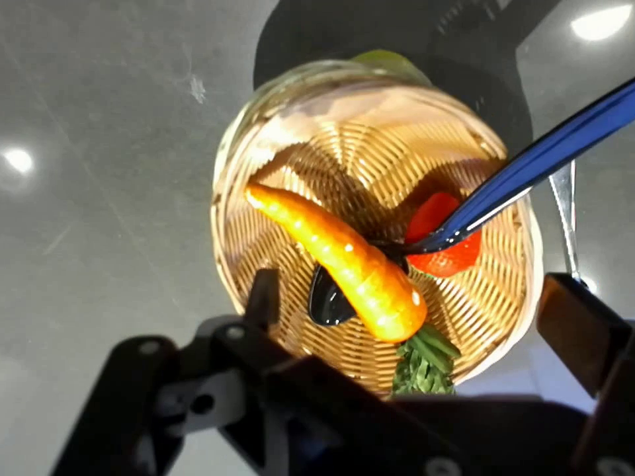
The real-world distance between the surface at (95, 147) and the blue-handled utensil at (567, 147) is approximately 33.8 centimetres.
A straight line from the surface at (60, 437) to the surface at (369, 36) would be 62.4 centimetres long.
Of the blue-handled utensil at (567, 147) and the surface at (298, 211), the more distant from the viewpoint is the surface at (298, 211).
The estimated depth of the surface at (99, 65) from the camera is 34.7 centimetres.
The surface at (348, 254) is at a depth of 25.1 centimetres.
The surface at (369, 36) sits 31.6 centimetres from the camera.
